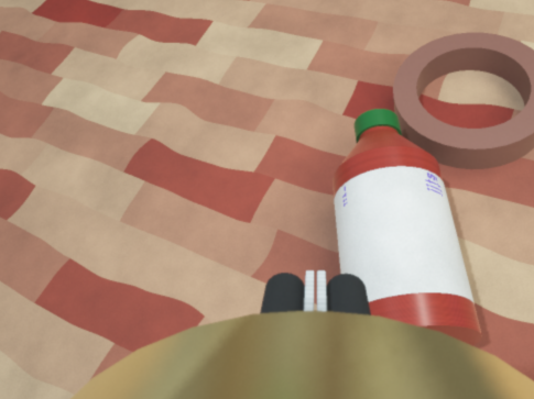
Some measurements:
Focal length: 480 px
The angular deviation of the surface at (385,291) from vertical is 73°.
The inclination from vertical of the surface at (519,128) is 90°.
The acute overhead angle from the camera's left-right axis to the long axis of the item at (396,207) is 90°.
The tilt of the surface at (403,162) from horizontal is 18°.
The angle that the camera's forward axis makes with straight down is 34°.
